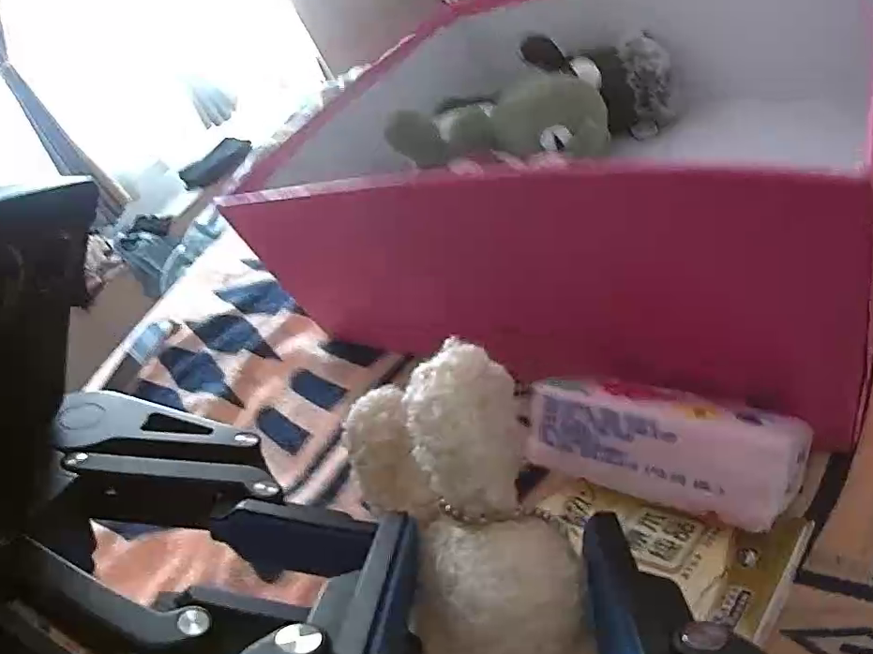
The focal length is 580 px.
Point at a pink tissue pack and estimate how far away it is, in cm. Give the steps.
Pixel: (670, 453)
Edges: (651, 503), (677, 393)
Apparent size = sqrt((677 - 651)**2 + (503 - 393)**2) = 113 px
Real size ~ 2.9 cm
Distance = focal length * real size / apparent size = 580 * 2.9 / 113 = 14.9 cm
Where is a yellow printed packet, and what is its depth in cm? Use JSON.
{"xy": [717, 560], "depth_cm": 12.9}
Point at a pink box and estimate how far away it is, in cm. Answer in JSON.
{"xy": [614, 284], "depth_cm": 15.7}
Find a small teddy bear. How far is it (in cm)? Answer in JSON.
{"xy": [497, 593], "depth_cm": 10.2}
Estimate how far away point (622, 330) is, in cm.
17.5
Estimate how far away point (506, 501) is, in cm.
11.9
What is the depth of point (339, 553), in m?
0.14
